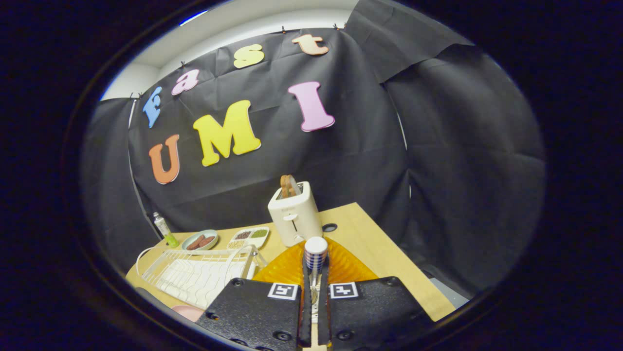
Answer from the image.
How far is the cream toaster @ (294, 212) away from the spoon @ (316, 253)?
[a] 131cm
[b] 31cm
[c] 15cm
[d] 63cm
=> [b]
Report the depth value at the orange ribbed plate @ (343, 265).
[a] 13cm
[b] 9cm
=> [b]
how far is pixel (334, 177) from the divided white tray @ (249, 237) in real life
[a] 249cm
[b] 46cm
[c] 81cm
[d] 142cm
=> [b]
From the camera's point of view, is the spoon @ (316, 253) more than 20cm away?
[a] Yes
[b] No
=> [b]
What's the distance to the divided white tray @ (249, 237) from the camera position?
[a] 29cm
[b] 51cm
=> [b]
